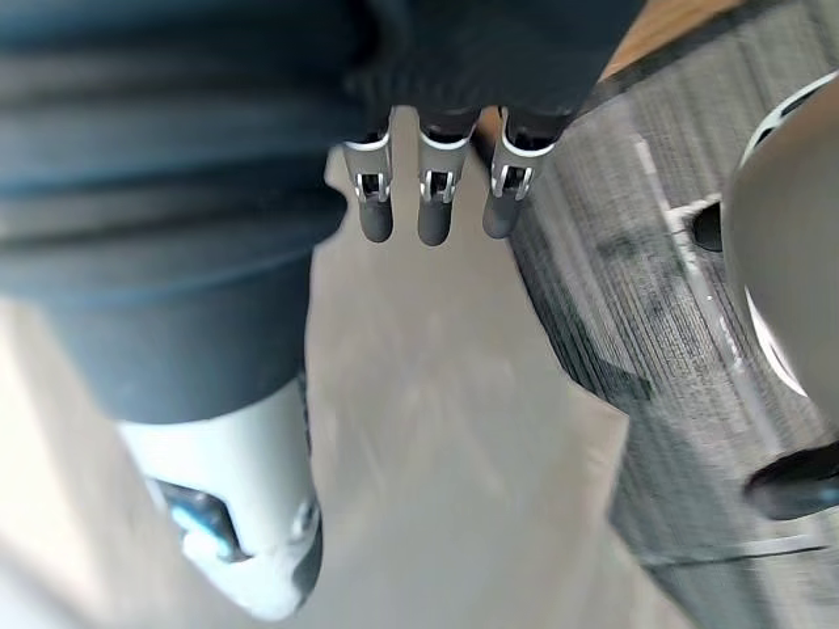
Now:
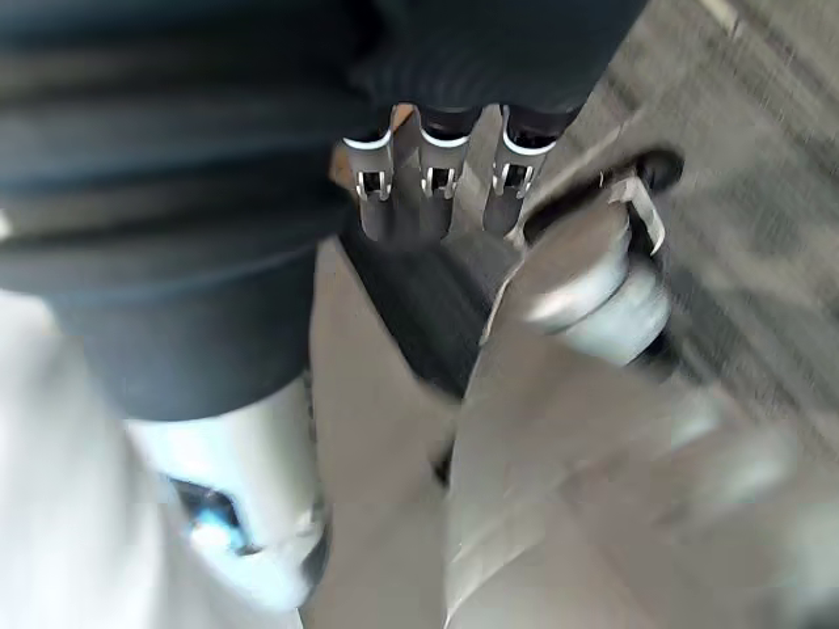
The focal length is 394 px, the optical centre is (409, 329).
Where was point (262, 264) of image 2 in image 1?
on the gripper
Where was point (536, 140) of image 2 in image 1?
on the gripper
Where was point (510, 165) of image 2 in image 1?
on the gripper
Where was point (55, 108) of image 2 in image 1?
on the gripper
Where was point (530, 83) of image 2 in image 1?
on the gripper
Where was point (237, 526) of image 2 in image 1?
on the gripper
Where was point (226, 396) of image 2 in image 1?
on the gripper
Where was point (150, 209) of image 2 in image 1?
on the gripper
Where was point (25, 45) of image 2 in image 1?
on the gripper
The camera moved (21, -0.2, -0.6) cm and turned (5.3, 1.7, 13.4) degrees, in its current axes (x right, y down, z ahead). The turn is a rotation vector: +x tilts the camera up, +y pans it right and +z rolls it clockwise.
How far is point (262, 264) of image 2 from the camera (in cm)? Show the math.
Same point in image 1: it moves with the camera, so can't triangulate
Depth ~ 6.3 cm
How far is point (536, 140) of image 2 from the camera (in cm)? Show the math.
Same point in image 1: it moves with the camera, so can't triangulate
Depth ~ 12.2 cm
